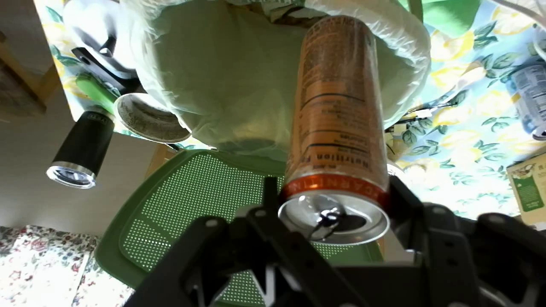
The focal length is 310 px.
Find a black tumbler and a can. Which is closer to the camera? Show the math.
Black tumbler: pixel (73, 171), depth ≈ 63.4 cm
Can: pixel (334, 194), depth ≈ 13.4 cm
Depths: 13.4 < 63.4
Closer to the camera: can
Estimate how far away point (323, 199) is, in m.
0.140
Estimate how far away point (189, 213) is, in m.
0.328
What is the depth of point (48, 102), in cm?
143.1
